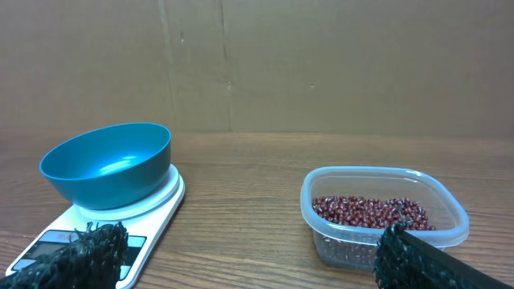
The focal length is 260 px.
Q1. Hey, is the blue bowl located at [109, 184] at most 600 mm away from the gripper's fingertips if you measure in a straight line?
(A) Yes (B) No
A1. A

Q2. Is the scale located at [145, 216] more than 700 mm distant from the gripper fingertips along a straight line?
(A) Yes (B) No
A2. B

